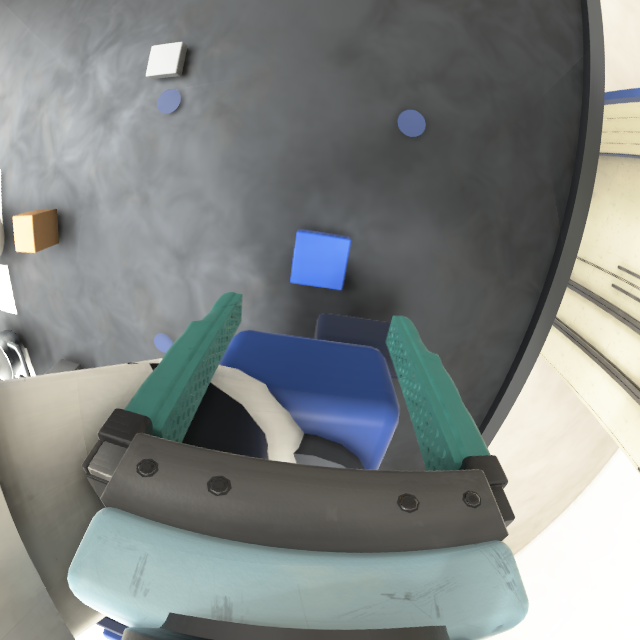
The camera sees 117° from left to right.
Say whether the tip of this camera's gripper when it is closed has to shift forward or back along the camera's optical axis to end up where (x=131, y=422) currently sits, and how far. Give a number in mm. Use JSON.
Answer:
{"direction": "back", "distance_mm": 100}

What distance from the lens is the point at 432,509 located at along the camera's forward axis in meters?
0.052

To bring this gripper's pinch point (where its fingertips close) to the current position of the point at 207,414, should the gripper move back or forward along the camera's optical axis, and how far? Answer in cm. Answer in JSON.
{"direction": "back", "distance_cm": 4.6}

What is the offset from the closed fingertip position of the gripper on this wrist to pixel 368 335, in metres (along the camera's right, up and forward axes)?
(0.045, -0.015, 0.107)

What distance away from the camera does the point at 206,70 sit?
0.797 feet

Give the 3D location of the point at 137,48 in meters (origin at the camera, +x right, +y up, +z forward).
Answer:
(-0.211, 0.315, 0.221)

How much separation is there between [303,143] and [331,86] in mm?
69

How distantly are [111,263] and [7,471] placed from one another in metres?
0.365

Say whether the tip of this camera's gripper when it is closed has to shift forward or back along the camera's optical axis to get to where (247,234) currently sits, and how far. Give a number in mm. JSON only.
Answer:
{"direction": "forward", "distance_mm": 155}

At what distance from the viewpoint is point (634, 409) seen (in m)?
0.481

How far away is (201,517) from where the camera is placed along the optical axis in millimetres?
44

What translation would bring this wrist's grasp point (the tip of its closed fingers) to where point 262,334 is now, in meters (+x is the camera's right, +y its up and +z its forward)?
(-0.043, -0.012, 0.076)

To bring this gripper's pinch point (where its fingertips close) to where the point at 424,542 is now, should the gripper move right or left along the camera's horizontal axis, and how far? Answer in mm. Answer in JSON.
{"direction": "right", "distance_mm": 21}

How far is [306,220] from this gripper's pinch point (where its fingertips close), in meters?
0.181

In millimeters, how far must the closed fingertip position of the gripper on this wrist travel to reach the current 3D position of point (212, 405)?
71

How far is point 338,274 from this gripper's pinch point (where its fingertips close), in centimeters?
16.3

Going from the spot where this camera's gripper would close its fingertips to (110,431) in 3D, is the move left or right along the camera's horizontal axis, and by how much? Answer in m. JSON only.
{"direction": "left", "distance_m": 0.051}

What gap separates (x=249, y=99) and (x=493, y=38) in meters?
0.288

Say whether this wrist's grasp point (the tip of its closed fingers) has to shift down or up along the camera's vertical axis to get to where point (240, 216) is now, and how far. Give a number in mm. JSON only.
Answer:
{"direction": "up", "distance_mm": 110}

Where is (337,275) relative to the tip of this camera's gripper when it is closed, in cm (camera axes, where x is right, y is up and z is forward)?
(2.0, 4.5, 15.6)
